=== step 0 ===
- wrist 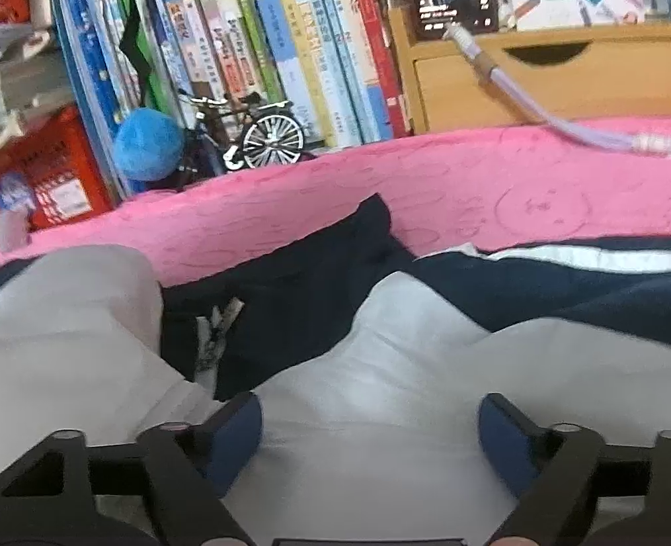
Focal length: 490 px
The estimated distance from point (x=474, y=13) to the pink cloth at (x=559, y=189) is 8.0 in.
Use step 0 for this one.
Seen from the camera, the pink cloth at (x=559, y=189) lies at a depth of 11.3 in.
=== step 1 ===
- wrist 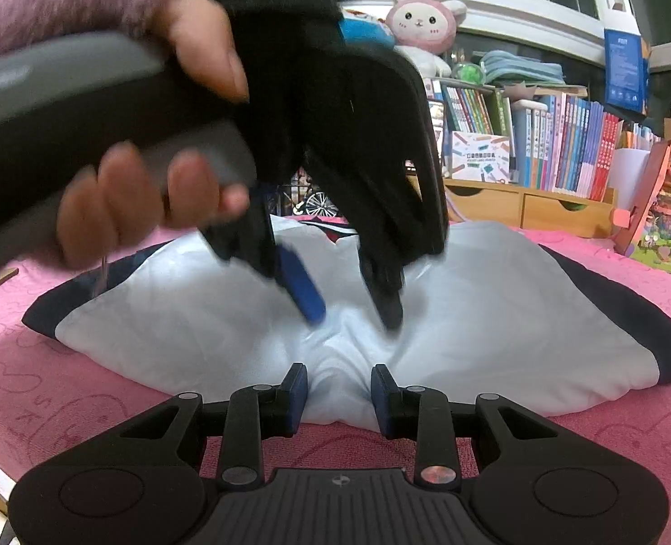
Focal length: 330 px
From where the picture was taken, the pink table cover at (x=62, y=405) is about 5.1 in away.
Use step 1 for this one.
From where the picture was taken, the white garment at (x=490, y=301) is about 8.1 in away.
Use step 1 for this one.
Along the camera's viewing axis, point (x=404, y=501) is 1.8 in out.
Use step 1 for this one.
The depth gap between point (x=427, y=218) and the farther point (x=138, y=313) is 2.6 in.
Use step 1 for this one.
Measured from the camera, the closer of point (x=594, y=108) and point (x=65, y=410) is point (x=65, y=410).
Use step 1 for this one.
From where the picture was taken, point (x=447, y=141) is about 23.3 in away.
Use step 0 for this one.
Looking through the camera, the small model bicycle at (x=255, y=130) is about 18.5 in away.
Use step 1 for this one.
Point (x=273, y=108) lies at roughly 3.8 in from the camera.
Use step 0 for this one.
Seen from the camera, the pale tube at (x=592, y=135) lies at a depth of 12.6 in.
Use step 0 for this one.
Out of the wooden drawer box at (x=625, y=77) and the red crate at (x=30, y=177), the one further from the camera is the red crate.
